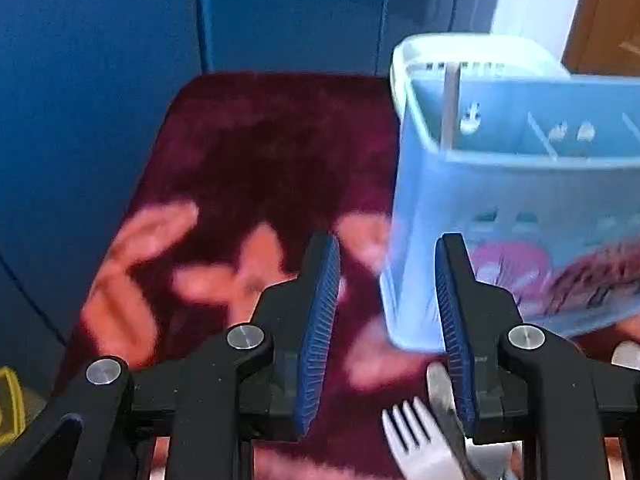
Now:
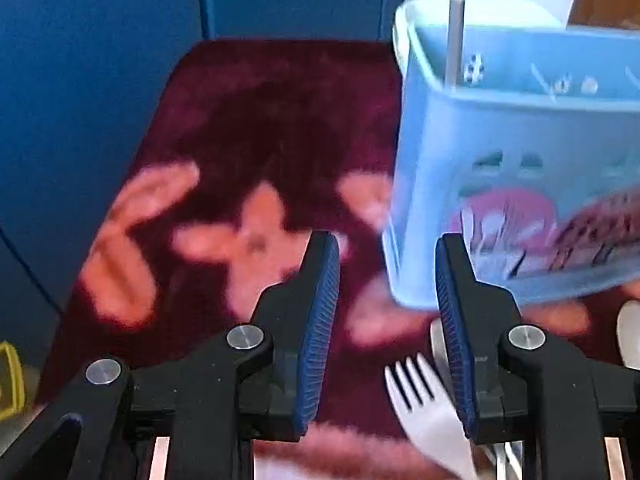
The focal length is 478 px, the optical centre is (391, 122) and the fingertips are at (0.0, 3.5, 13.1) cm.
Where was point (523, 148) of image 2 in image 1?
[518, 205]
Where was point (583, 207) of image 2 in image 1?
[578, 257]
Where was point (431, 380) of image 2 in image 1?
[428, 423]
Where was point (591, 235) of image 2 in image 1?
[586, 281]
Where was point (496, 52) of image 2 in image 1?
[492, 101]
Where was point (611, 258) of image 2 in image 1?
[606, 300]
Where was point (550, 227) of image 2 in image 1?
[545, 275]
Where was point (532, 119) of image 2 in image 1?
[527, 178]
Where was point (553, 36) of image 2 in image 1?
[550, 85]
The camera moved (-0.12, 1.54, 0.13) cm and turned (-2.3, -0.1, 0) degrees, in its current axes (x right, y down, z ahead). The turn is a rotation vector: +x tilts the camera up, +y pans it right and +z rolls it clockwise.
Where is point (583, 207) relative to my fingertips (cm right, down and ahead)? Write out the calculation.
In image 1: (578, 257)
Lens distortion: too large to triangulate
Depth by eye ≈ 20.4 cm
Right of the camera ≈ 8.8 cm
Down from the camera ≈ 3.9 cm
Offset = (right, down, depth) - fingertips = (8.8, 3.9, 20.4) - (0.0, 3.5, 13.1) = (8.8, 0.4, 7.3) cm
Between the fingers? no
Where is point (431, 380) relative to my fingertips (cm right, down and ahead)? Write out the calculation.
In image 1: (428, 423)
Lens distortion: too large to triangulate
Depth by eye ≈ 20.5 cm
Right of the camera ≈ 1.9 cm
Down from the camera ≈ 12.4 cm
Offset = (right, down, depth) - fingertips = (1.9, 12.4, 20.5) - (0.0, 3.5, 13.1) = (1.9, 8.9, 7.4) cm
Between the fingers? no
